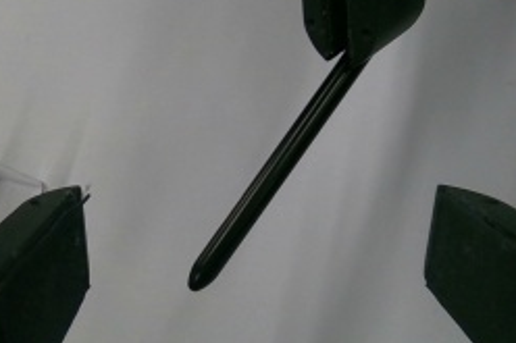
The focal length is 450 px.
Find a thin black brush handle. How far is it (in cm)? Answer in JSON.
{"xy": [296, 140], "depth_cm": 12.6}
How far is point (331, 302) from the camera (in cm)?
18.1
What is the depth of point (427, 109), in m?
0.187
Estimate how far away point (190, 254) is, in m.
0.217
